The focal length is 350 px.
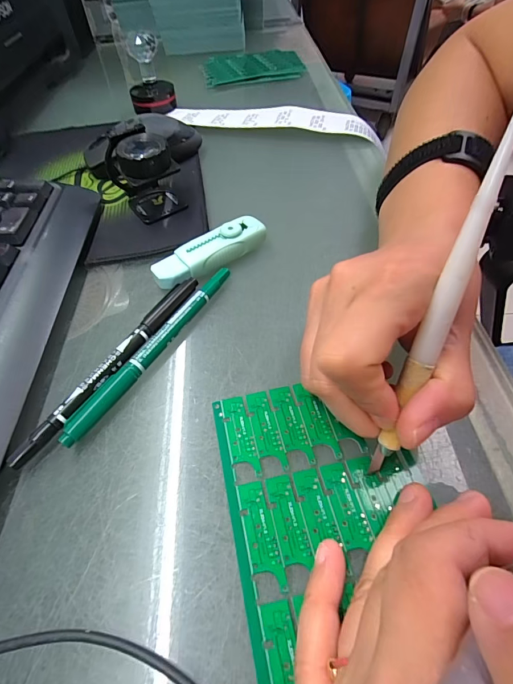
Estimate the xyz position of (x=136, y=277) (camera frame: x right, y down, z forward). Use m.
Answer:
(-0.087, -0.047, 0.250)

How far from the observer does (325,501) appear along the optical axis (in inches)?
6.36

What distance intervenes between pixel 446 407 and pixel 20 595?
18.4 cm

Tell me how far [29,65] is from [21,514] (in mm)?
515

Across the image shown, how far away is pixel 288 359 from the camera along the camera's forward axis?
206mm

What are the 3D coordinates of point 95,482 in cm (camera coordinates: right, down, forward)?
(-7.7, 6.6, 16.9)

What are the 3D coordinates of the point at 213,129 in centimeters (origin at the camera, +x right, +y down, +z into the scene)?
(-4.8, -23.4, 37.3)

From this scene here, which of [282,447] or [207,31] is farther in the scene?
[207,31]

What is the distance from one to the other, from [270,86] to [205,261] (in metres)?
0.36

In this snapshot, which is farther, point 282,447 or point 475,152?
point 475,152

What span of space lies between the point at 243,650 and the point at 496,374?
0.18m

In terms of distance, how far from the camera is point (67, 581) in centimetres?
14.7

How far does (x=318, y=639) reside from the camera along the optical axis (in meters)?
0.12

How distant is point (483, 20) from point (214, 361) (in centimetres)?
31.7

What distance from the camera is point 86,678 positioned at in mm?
131

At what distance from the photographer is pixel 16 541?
15.6 centimetres

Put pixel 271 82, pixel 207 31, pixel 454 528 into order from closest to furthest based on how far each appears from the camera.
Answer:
pixel 454 528
pixel 271 82
pixel 207 31

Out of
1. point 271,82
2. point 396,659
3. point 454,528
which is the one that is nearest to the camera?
point 396,659

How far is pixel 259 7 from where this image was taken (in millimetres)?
576

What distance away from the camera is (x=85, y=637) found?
13.3 centimetres

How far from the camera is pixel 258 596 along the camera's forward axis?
14.3 cm

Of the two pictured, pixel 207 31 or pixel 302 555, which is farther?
pixel 207 31

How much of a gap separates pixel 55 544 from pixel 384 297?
0.17 m
